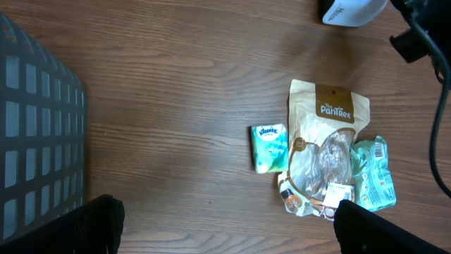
Q1. In the approach direction, what's the distance between the fingertips and the grey basket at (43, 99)?
A: 7 cm B: 4 cm C: 2 cm D: 12 cm
A1. D

Q2. Must the jaws be moved left so they line up with the grey basket?
A: Yes B: No
A2. A

Q3. What forward distance along the approach axis separates the fingertips from the teal packet at (373, 182)?
A: 24 cm B: 13 cm C: 7 cm
A3. A

